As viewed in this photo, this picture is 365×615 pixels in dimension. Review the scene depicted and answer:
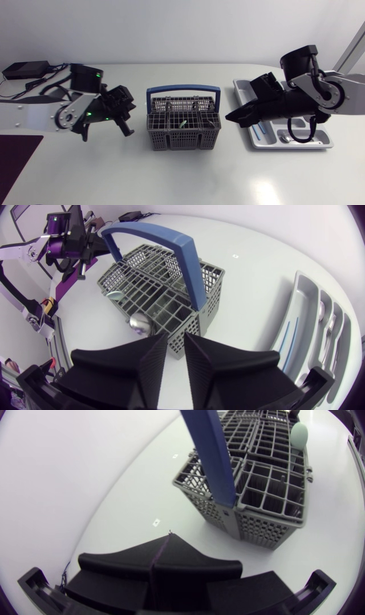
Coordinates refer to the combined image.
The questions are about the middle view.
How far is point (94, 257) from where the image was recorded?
0.904 feet

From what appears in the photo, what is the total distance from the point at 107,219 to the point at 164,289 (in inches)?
81.41

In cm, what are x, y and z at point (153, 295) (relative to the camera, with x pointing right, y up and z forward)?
(-3.4, 0.8, 18.5)

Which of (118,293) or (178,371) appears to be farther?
(178,371)

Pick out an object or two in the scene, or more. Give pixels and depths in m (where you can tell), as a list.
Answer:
- metal fork (330, 328)
- polished metal spoon bowl (140, 323): 0.144 m

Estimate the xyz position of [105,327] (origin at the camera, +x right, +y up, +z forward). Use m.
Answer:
(-0.203, -0.074, 0.320)

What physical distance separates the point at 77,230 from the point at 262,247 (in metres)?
0.57

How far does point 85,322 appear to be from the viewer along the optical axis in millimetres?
348

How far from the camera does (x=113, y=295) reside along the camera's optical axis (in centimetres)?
19.1

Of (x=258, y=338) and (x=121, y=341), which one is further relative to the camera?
(x=121, y=341)

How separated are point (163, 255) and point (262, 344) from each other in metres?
0.27

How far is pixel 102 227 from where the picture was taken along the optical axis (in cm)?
110.3

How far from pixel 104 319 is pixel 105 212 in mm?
1896

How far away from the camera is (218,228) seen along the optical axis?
20.02 inches

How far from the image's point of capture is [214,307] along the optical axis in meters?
0.24

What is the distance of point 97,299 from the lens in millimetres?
394

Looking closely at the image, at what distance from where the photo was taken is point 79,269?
9.29 inches

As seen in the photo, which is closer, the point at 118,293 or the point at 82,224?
the point at 118,293
